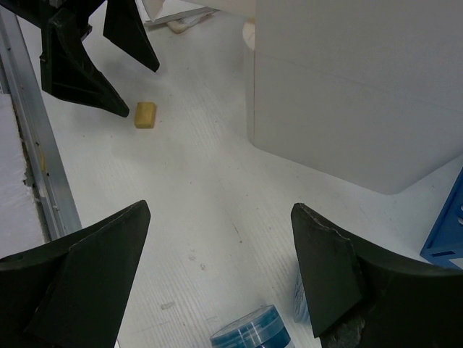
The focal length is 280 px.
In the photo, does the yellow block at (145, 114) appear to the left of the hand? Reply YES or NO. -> YES
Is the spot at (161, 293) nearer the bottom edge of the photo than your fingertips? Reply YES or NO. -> YES
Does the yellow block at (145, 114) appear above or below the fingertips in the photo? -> above
